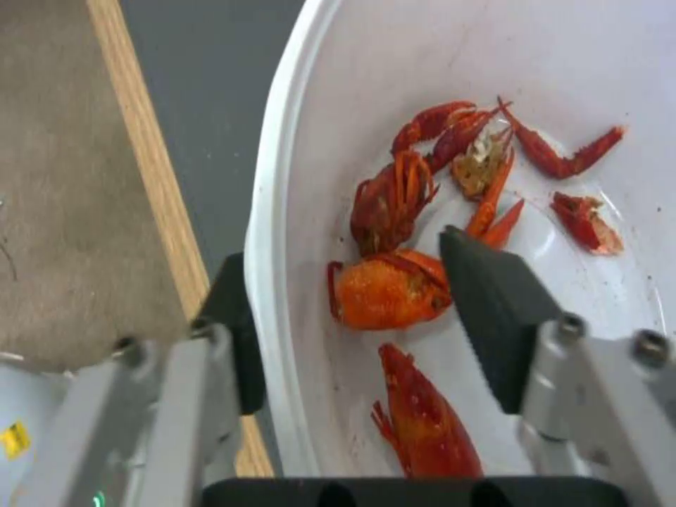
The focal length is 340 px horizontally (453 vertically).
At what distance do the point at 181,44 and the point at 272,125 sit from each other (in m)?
0.144

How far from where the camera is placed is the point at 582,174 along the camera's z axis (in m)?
0.201

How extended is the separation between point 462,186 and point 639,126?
0.093 m

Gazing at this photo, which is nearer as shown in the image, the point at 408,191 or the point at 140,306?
the point at 408,191

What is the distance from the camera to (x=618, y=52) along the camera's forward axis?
16.5 cm

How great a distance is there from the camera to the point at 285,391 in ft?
0.236

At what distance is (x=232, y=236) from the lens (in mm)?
170

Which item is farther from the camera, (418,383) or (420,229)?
(420,229)

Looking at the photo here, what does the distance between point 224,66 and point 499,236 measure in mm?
163

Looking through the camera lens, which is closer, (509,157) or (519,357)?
(519,357)

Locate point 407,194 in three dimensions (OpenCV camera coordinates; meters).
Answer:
(0.032, -0.019, 0.158)

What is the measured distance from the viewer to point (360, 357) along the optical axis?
0.165 m

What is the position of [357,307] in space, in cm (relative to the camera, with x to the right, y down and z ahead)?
(0.8, 1.9, 15.2)

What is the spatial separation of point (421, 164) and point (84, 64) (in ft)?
4.062

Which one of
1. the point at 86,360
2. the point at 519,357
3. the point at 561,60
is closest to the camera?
the point at 519,357

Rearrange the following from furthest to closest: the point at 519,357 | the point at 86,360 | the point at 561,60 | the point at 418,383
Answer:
the point at 86,360 → the point at 561,60 → the point at 418,383 → the point at 519,357

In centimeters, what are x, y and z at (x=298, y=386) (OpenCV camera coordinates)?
(-0.9, 2.2, 7.4)

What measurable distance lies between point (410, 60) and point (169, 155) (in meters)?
0.126

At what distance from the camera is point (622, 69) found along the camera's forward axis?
6.61 inches

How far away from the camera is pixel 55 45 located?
3.348 feet

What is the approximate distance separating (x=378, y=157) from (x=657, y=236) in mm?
157

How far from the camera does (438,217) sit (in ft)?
0.612

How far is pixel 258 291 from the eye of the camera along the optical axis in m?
0.076
